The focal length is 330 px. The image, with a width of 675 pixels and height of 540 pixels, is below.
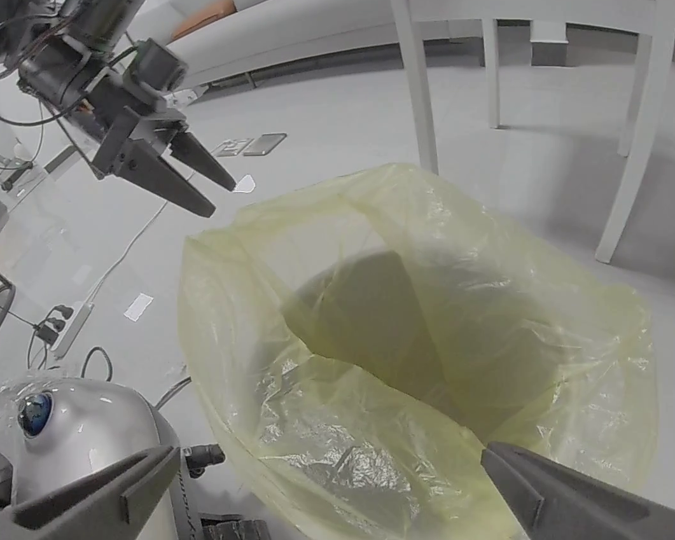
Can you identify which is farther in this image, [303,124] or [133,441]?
[303,124]

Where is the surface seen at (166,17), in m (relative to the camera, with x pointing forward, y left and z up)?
(1.996, 1.292, 1.960)

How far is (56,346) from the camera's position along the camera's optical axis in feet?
2.21

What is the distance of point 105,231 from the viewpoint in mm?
1097

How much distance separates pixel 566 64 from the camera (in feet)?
3.26

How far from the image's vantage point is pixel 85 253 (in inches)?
40.87

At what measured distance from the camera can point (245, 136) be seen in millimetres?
1253

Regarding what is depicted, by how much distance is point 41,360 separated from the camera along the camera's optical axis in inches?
27.09

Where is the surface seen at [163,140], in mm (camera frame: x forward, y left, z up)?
(269, 157, 119)

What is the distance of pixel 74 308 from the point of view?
30.00 inches

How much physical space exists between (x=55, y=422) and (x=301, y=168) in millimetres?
838

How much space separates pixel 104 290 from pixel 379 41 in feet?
4.50

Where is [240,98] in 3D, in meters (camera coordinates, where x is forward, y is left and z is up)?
(1.728, 0.548, 0.984)

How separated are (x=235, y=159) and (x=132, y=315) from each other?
663 mm

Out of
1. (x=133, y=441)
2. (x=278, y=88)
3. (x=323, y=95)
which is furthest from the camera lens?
(x=278, y=88)

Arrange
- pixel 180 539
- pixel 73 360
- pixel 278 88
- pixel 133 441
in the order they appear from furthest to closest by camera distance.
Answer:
pixel 278 88
pixel 73 360
pixel 133 441
pixel 180 539

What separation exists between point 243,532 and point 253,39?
184.7cm

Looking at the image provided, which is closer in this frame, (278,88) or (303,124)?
(303,124)

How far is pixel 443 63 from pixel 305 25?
616 mm

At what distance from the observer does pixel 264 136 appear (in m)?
1.18

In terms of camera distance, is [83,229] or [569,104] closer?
[569,104]

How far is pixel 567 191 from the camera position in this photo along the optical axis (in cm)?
58.5

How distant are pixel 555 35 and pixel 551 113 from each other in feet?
1.58
